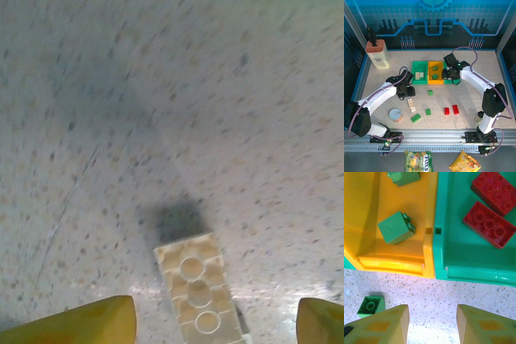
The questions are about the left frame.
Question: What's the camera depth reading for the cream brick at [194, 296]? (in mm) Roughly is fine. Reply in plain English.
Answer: It's about 166 mm away.

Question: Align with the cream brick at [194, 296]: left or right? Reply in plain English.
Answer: Left!

